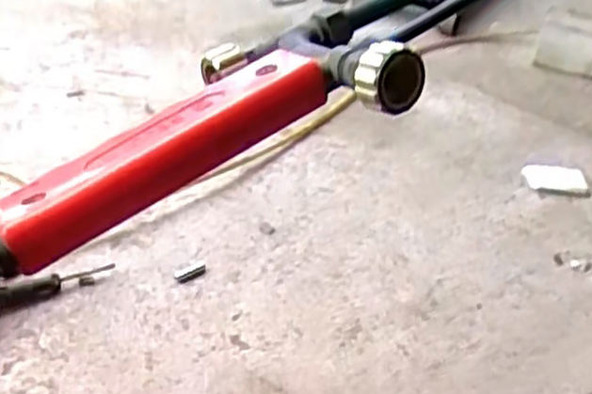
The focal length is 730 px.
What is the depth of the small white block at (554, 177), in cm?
133.4
